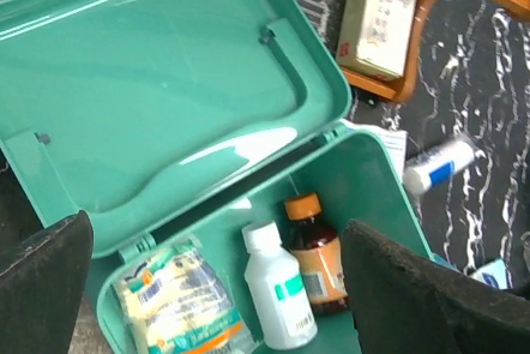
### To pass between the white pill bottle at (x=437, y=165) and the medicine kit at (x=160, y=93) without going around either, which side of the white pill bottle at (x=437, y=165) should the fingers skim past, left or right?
Left

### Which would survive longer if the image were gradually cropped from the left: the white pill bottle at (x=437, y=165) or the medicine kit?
The white pill bottle

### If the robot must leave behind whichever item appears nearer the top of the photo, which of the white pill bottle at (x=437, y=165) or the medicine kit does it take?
The white pill bottle

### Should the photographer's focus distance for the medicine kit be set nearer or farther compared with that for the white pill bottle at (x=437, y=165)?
Nearer

